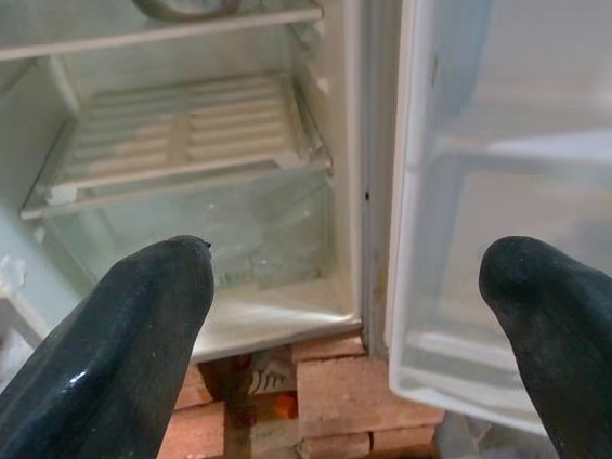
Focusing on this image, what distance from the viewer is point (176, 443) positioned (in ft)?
2.381

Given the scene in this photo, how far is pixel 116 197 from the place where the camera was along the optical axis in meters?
0.548

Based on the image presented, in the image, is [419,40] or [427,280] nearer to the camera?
[419,40]

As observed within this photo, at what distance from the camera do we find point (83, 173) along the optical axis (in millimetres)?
552

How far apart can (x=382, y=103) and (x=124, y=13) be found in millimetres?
287

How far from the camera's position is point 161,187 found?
0.551 m

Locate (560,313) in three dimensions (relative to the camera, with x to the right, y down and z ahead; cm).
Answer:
(4.4, 1.4, 7.3)

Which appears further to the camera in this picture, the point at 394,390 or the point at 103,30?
the point at 394,390

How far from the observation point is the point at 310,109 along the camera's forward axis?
635 mm

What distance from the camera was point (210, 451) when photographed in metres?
0.713

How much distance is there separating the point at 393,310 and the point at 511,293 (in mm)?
359

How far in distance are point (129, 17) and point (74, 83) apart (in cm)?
30.9

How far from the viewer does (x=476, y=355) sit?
44.1cm

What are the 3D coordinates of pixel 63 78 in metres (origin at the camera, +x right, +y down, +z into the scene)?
(-0.373, -0.232, 0.691)

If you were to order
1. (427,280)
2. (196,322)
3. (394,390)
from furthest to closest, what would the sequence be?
(394,390)
(427,280)
(196,322)

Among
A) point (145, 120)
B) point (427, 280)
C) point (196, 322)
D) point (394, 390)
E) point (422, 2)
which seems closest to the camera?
point (196, 322)

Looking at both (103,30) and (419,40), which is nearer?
(419,40)

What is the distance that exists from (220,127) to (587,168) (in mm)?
452

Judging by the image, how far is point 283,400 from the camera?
2.695 feet

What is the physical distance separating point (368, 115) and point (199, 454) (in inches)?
23.75

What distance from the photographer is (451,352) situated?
45.0cm

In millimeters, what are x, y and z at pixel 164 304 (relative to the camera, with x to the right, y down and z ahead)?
(-23, 12, 74)

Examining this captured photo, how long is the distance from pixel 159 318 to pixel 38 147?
0.638m
